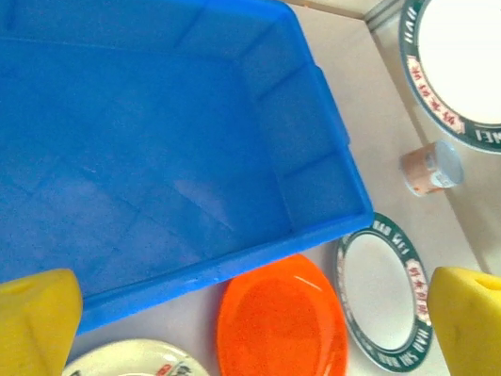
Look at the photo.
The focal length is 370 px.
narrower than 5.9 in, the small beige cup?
Yes.

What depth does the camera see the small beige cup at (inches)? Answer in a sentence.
Looking through the camera, the small beige cup is about 21.8 in away.

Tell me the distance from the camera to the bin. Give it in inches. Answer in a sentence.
The range from the camera to the bin is 14.3 in.

